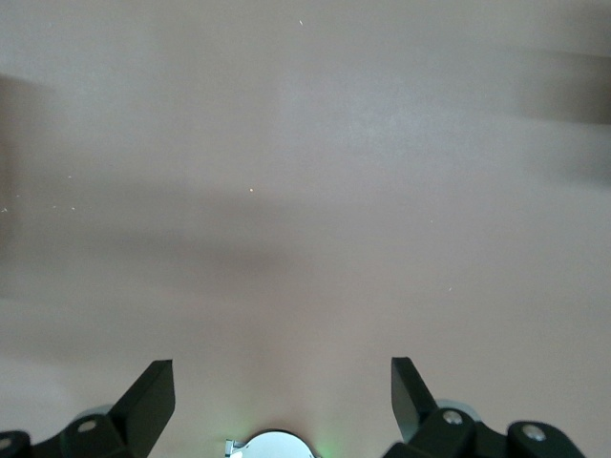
Could you estimate how far the spot at (31, 161) is from the camera?
Around 0.629 meters.
Measure the spot at (591, 142) to the spot at (181, 187), straight line.
I'd say 0.675 meters.
Camera distance of the spot at (91, 309)?
The depth is 0.686 meters.
Tell me how far into the scene the spot at (570, 133) sits, measured from the camera.
It's roughly 0.585 meters from the lens.
